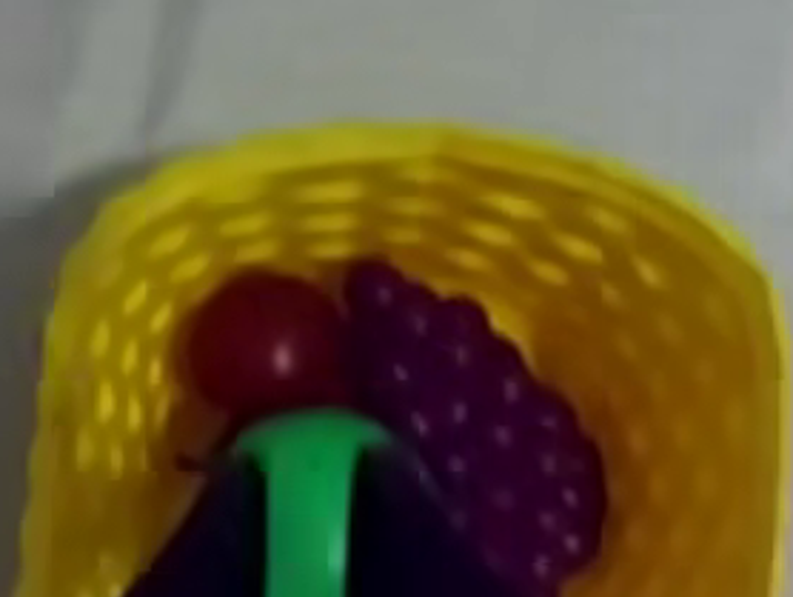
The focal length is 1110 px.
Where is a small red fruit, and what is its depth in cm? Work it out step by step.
Location: (261, 335)
Endpoints: (179, 351), (344, 340)
Apparent span = √((344 − 179)² + (351 − 340)²) = 165 px
Actual span ≈ 5.1 cm
Depth = focal length × actual span / apparent span = 1110 × 5.1 / 165 = 34.3 cm
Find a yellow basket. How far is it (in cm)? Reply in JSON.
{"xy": [668, 307], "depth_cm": 30.2}
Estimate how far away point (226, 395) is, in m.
0.334
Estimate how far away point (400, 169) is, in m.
0.303
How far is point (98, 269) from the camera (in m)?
0.280
